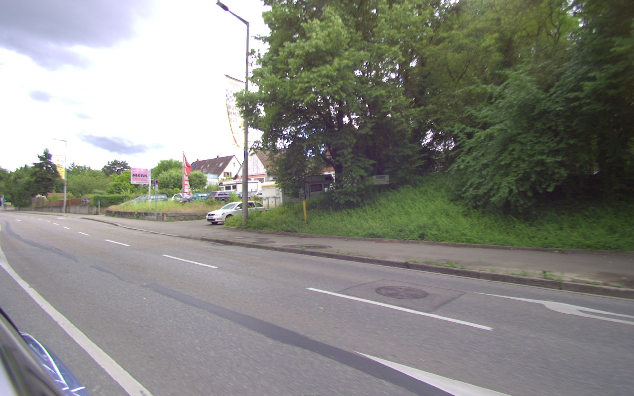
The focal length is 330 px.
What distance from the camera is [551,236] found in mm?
10070

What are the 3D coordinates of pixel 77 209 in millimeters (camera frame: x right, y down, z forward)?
(-33923, 1732, 47561)

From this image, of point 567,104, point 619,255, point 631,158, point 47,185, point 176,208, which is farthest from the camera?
point 47,185

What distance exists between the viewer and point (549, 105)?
999 centimetres

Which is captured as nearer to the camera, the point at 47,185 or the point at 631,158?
the point at 631,158

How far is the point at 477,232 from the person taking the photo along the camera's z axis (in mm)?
11210

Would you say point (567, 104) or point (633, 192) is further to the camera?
point (633, 192)

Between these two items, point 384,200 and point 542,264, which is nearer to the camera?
point 542,264

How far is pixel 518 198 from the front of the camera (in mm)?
13086

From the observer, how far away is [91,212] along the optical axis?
43.1m

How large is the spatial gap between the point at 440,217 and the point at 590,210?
15.1ft

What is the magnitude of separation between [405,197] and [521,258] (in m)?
7.26

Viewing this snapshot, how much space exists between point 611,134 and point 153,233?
65.8 feet

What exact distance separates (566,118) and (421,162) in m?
6.70

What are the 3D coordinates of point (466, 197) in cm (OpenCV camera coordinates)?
(668, 2, 1429)

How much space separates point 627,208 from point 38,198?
3403 inches

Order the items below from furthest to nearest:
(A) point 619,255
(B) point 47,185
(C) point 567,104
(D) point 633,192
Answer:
(B) point 47,185
(D) point 633,192
(C) point 567,104
(A) point 619,255

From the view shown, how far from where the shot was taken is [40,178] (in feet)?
233

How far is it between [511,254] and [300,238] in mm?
7487

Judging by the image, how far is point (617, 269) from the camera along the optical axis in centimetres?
686

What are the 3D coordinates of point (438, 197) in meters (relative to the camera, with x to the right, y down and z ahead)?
(5.71, 0.03, 14.94)

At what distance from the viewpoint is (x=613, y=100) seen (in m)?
10.1

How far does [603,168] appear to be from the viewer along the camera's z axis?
11.0 m
